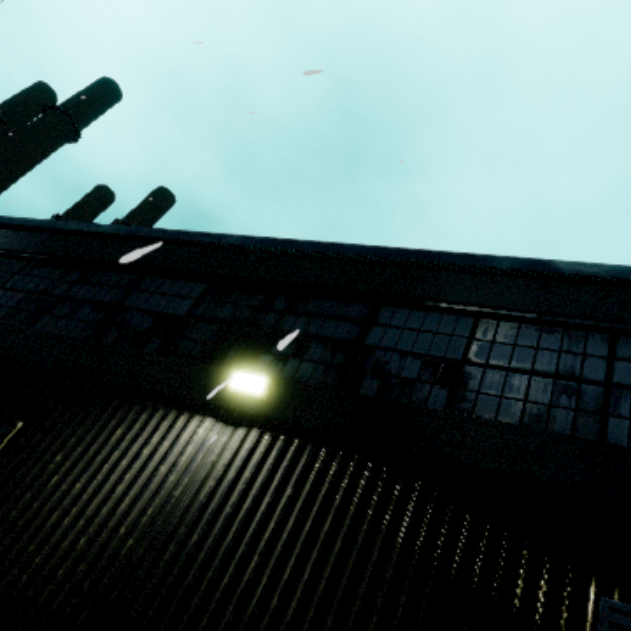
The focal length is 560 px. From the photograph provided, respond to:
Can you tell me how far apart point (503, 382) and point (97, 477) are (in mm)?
4342

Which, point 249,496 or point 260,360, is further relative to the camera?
point 260,360

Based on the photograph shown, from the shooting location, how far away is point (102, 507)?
5.81 meters

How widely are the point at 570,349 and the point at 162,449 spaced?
14.6 feet

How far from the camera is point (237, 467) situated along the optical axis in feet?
18.7

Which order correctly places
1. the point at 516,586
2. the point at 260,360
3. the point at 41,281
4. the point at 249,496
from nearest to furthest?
1. the point at 516,586
2. the point at 249,496
3. the point at 260,360
4. the point at 41,281

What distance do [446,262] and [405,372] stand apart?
1.59 meters

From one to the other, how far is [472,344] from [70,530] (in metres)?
4.50

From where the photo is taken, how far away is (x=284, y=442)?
18.9 feet

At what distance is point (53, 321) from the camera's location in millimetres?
8594

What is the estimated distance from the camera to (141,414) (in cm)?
657

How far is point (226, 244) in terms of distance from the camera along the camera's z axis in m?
8.42

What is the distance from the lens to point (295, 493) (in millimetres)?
5321

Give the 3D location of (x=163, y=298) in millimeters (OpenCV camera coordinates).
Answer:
(-2163, -249, 8281)

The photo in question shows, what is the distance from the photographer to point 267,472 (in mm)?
5565

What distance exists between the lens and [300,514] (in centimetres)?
516

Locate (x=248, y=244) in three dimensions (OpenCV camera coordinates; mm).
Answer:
(-962, -1039, 8231)

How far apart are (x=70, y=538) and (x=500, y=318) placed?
4975 mm

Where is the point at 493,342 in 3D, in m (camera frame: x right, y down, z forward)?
(1.98, 0.30, 6.11)

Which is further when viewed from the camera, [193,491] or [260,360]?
[260,360]

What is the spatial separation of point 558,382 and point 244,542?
3.38m

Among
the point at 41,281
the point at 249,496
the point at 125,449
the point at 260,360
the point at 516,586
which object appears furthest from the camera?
the point at 41,281
